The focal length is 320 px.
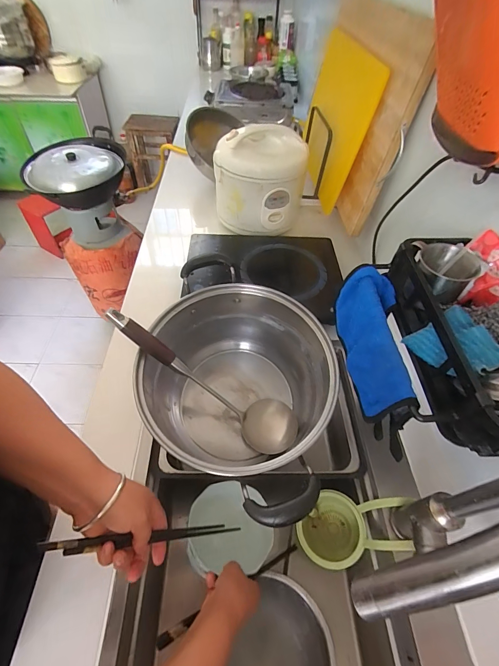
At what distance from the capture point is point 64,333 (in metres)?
1.640

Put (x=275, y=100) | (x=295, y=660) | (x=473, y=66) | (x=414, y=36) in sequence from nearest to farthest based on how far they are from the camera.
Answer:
(x=473, y=66) < (x=295, y=660) < (x=414, y=36) < (x=275, y=100)

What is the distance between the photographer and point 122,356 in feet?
5.120

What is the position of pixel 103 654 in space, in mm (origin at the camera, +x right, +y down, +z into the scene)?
(-173, 379, 384)

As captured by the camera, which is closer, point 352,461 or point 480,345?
point 480,345

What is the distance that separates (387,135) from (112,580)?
926mm

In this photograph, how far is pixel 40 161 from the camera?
3.709ft

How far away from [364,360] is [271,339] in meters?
0.215

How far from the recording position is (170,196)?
61.03 inches

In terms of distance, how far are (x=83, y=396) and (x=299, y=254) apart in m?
1.303

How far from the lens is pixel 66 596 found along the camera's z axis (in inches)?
15.81

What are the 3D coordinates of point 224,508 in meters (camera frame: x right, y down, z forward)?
(-0.044, 0.307, 0.568)

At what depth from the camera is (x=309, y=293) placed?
0.712m

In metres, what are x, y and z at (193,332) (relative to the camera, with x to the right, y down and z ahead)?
(-0.104, -0.002, 0.587)

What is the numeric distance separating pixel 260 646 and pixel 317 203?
40.98 inches

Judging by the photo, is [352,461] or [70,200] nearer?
[352,461]

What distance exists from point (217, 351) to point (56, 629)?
0.442 metres

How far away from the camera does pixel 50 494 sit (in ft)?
1.097

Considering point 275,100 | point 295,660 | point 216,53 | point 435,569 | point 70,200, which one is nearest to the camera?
point 435,569

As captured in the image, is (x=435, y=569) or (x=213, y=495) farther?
(x=213, y=495)

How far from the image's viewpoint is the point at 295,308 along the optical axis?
524 mm

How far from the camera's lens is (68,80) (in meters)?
1.765

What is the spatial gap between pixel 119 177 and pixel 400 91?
2.876 ft
